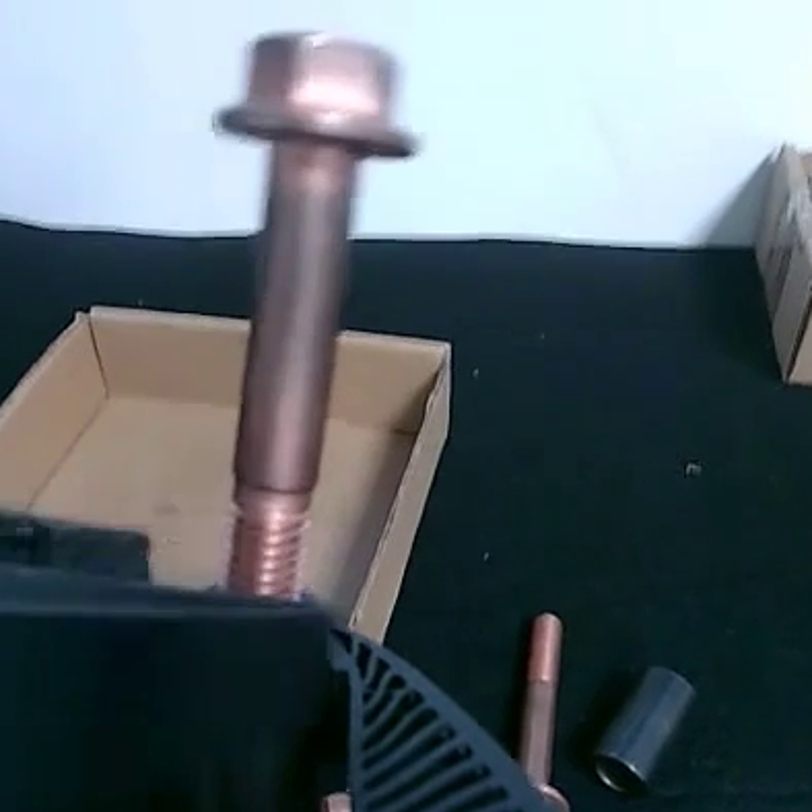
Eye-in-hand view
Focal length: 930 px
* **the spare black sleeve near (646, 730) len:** 39 millimetres.
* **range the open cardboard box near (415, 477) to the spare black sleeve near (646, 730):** 114 millimetres.
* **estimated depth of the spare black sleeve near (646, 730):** 263 millimetres.
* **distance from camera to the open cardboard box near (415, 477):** 334 millimetres.
